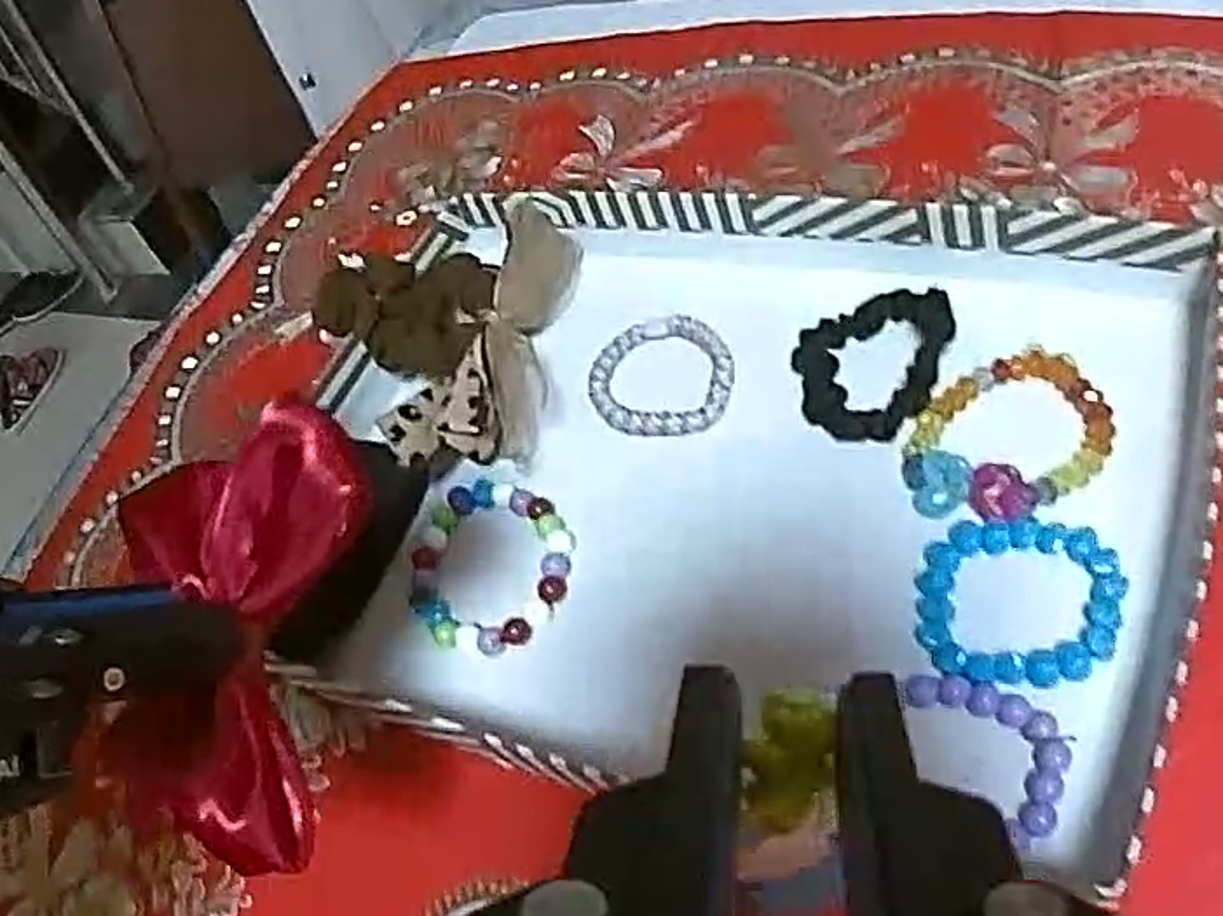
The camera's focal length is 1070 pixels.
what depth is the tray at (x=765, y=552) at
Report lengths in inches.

About 13.7 inches.

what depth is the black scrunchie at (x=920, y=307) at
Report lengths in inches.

About 15.3 inches.

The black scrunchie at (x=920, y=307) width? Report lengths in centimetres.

About 5.1 centimetres across.

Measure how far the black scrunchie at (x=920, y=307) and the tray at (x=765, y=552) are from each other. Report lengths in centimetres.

~11.0 centimetres

